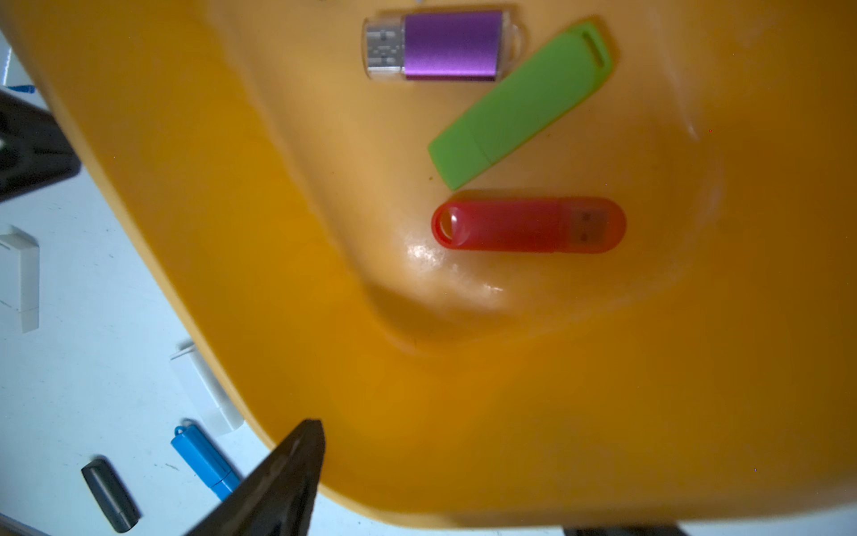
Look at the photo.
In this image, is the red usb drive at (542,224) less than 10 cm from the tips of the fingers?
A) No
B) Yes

B)

